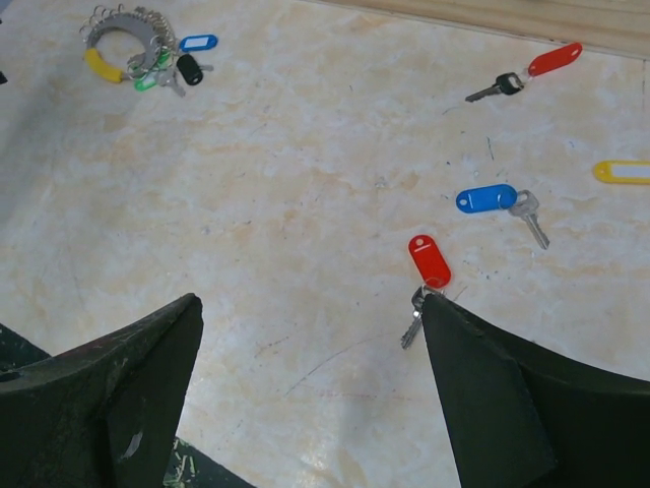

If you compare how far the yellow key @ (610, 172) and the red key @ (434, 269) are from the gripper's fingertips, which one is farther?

yellow key

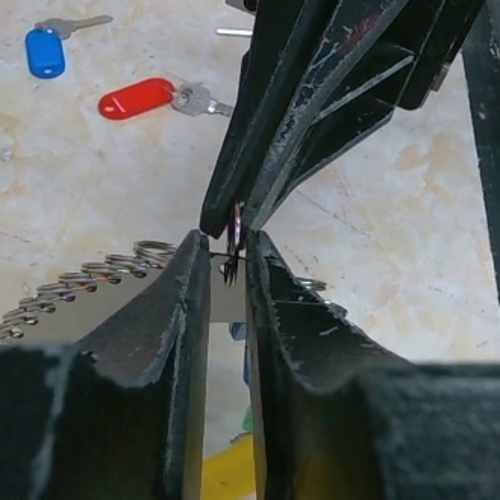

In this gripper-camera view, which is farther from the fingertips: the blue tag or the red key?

blue tag

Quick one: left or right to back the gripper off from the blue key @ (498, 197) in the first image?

left

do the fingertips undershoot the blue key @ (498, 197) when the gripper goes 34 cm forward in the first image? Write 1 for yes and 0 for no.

0

